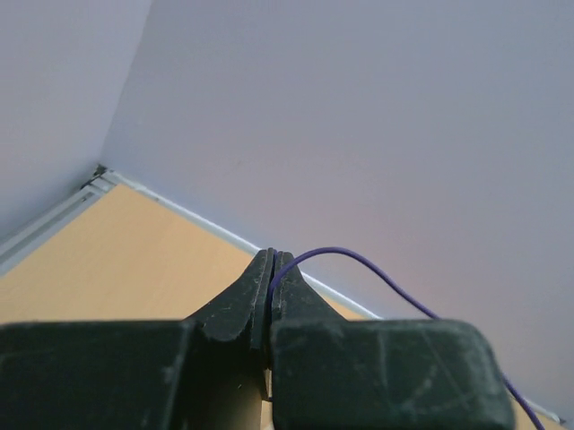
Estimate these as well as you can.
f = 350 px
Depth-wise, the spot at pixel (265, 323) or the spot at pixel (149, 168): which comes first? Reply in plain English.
Comparing the spot at pixel (265, 323) and the spot at pixel (149, 168), the smaller distance from the camera belongs to the spot at pixel (265, 323).
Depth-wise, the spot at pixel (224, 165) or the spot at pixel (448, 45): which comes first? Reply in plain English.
Comparing the spot at pixel (224, 165) and the spot at pixel (448, 45), the smaller distance from the camera belongs to the spot at pixel (448, 45).
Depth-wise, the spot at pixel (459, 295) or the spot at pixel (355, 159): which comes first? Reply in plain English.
Comparing the spot at pixel (459, 295) and the spot at pixel (355, 159), the smaller distance from the camera belongs to the spot at pixel (355, 159).
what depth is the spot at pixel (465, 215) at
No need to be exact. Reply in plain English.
The distance from the camera to the spot at pixel (465, 215) comes out to 0.59 m.
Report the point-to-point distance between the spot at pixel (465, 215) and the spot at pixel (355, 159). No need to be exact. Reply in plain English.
The estimated distance from the spot at pixel (355, 159) to the spot at pixel (465, 215) is 0.22 m.
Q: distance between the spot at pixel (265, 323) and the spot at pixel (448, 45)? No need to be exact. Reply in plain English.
A string stretched from the spot at pixel (265, 323) to the spot at pixel (448, 45) would measure 0.51 m.
